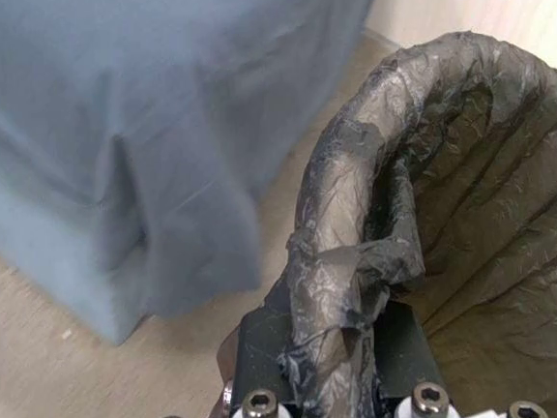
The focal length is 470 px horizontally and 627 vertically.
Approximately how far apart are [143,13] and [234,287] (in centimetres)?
19.0

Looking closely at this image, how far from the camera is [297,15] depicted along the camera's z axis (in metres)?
0.48

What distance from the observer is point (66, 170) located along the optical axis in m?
0.35

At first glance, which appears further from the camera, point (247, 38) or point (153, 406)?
point (153, 406)

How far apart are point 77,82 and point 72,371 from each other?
284mm

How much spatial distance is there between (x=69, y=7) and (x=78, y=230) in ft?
0.48

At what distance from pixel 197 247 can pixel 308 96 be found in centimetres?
24.4

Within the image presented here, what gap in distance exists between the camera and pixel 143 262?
42.4cm

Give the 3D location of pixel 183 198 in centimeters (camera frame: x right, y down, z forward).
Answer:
(-7.2, -0.5, 35.7)

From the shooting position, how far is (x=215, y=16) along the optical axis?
37.4 centimetres

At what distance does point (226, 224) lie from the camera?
40.1 cm

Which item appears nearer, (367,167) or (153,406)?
(367,167)

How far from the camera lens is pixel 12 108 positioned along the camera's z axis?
35.3 cm

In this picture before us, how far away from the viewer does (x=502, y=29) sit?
0.92 meters

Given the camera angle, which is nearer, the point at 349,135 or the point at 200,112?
the point at 349,135

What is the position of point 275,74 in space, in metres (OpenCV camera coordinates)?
(-0.004, -0.096, 0.469)

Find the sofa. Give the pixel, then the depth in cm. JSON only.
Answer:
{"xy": [63, 74], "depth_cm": 31.2}

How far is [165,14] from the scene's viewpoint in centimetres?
35.6
